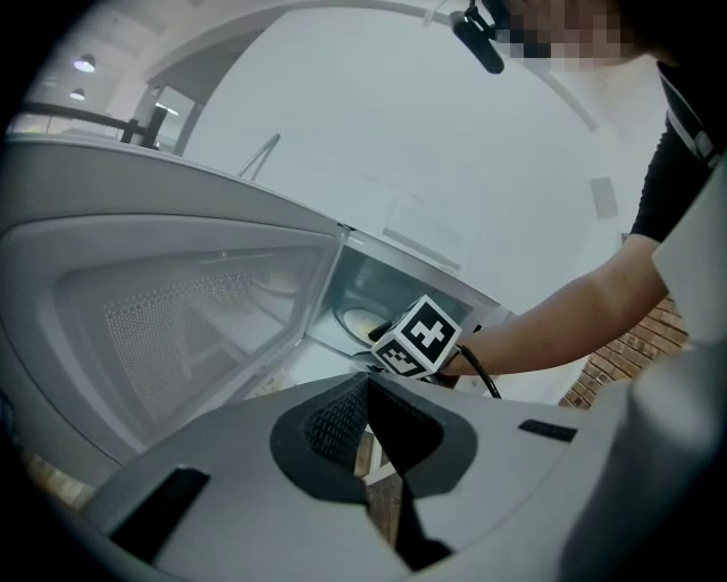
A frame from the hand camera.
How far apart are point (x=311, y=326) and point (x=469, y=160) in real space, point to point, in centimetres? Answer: 77.6 cm
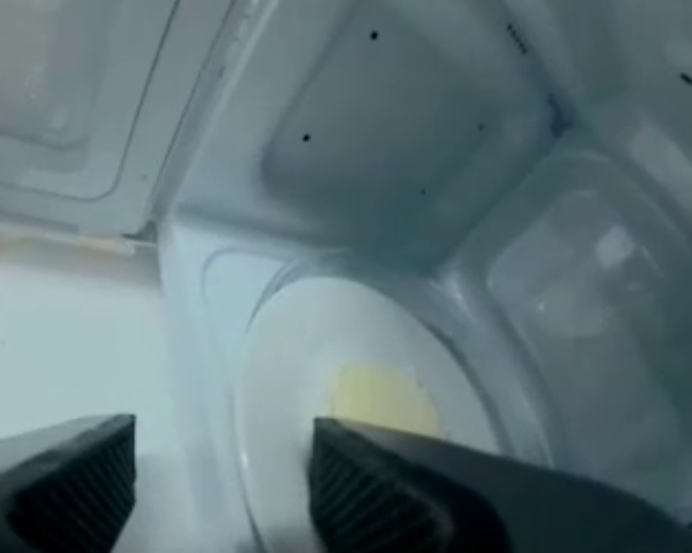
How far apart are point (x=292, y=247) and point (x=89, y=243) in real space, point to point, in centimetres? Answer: 11.9 cm
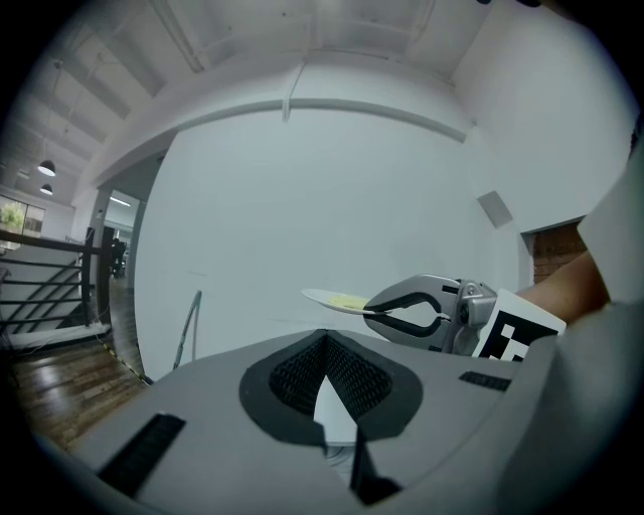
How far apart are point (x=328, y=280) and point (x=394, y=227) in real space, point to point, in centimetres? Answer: 37.0 cm
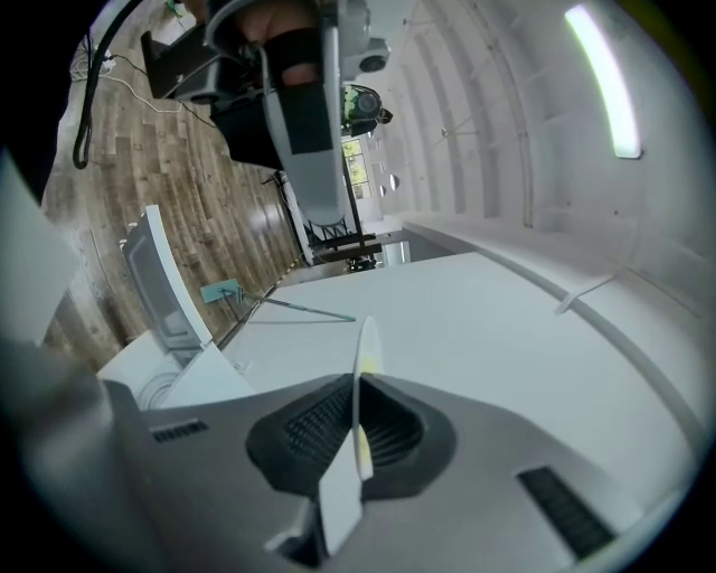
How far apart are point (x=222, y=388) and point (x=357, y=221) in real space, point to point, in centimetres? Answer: 259.8 cm
